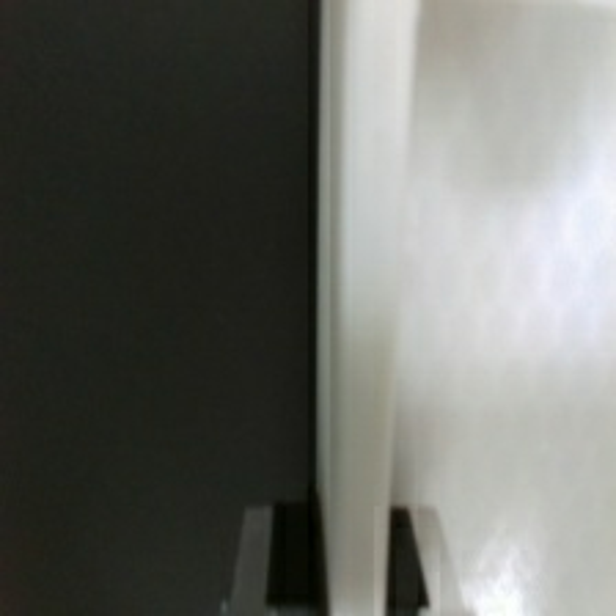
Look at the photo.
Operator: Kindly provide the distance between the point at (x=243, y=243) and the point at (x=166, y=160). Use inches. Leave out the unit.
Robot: 1
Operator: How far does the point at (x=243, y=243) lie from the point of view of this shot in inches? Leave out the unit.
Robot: 5
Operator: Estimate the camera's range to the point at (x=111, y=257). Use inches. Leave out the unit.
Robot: 5
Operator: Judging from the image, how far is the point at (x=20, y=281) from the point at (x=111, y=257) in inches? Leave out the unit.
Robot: 1
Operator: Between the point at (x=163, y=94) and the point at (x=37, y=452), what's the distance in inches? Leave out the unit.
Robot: 3
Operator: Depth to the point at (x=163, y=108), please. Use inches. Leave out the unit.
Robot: 5
